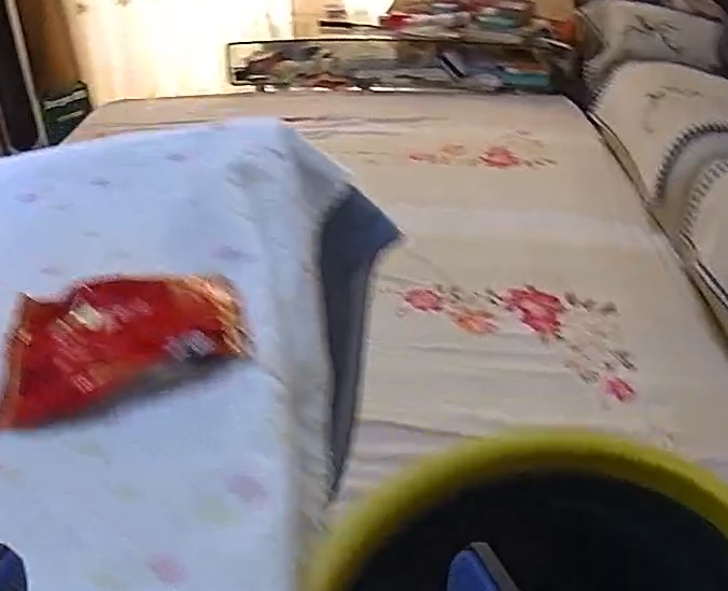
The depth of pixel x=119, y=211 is 36.3 cm.
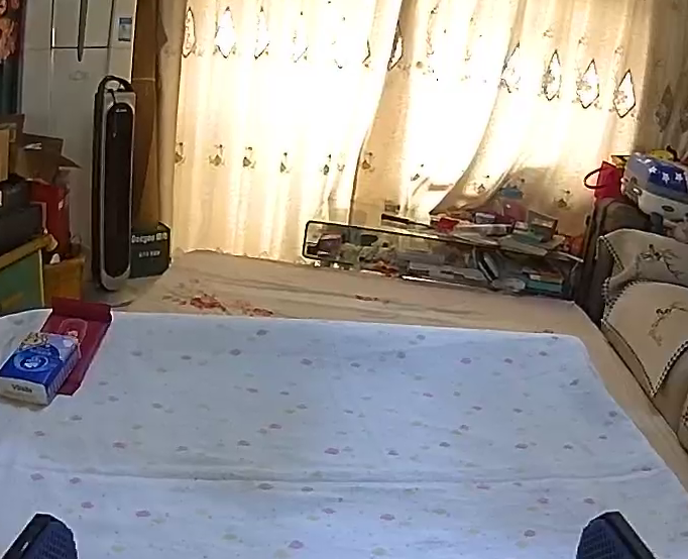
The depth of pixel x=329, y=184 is 302.8 cm.
